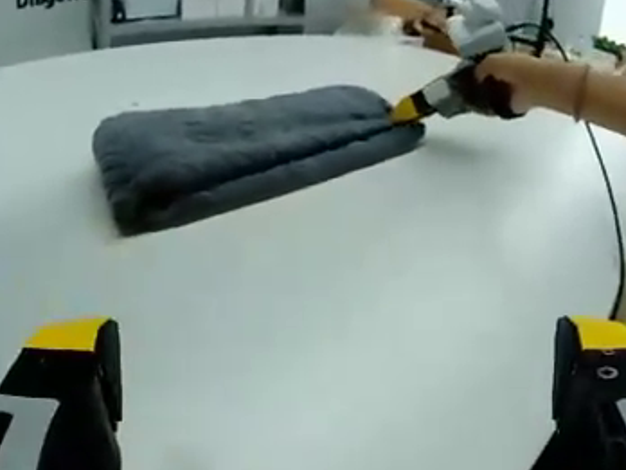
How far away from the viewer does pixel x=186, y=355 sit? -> 19.5 centimeters
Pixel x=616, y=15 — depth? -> 348.9 centimeters
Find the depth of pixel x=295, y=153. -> 35.4 centimeters
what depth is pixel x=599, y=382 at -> 7.0 centimeters
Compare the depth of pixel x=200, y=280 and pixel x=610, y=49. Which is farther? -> pixel x=610, y=49
